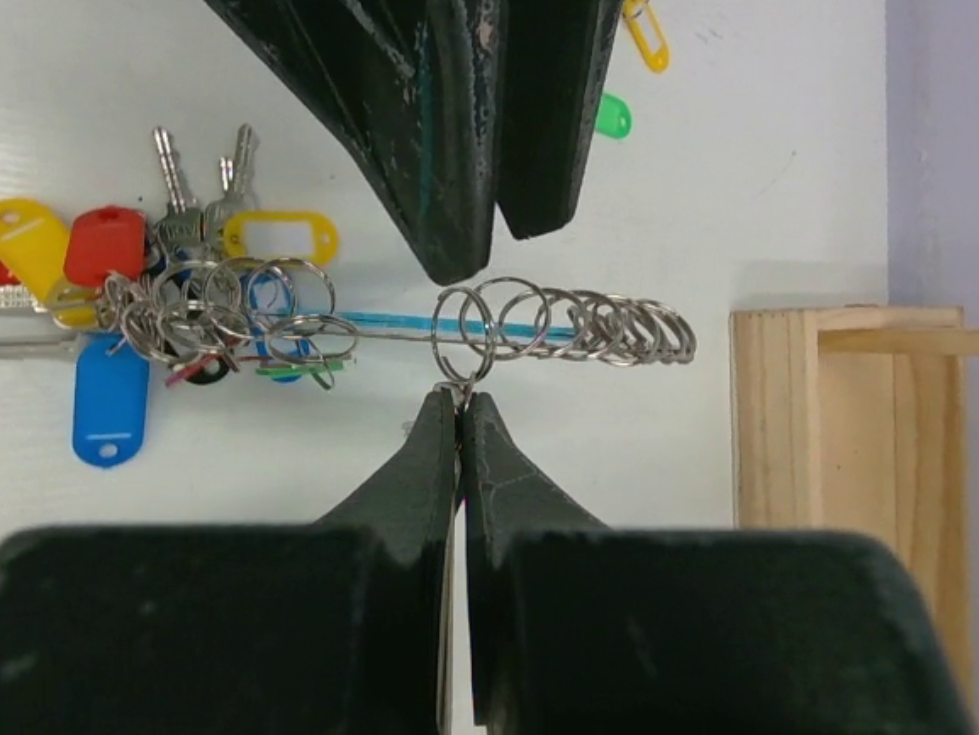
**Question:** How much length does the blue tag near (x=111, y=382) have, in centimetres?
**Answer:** 4.5

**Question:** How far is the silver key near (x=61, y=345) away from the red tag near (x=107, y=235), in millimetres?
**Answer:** 44

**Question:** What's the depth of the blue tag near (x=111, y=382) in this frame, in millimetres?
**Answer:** 222

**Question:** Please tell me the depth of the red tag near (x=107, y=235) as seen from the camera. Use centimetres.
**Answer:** 21.1

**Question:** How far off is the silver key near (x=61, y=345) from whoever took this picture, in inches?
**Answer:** 8.8

